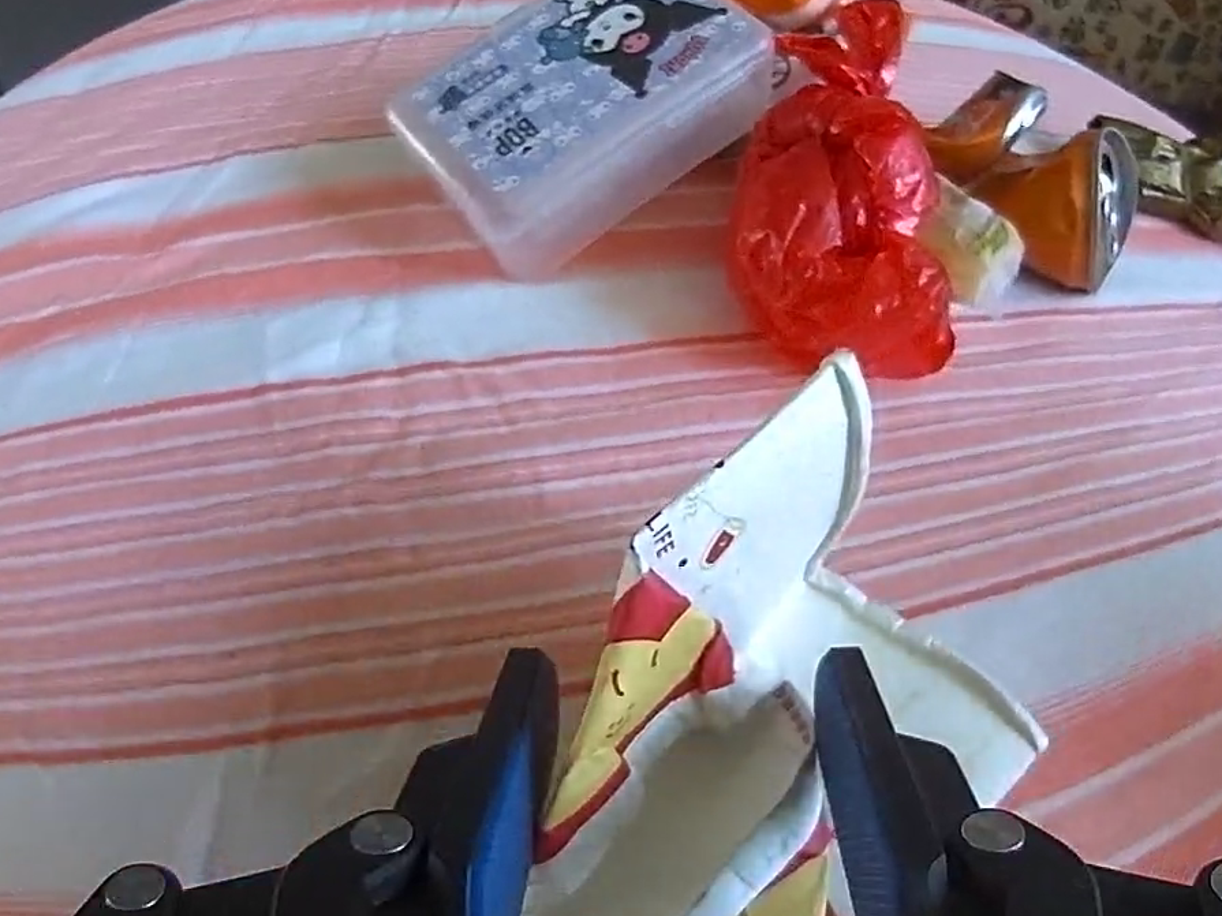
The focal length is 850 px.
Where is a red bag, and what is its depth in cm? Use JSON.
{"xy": [845, 221], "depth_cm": 19.0}
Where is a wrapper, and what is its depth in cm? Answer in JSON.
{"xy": [982, 238], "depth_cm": 20.8}
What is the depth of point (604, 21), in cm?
20.0
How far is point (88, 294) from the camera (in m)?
0.188
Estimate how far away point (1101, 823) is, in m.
0.138
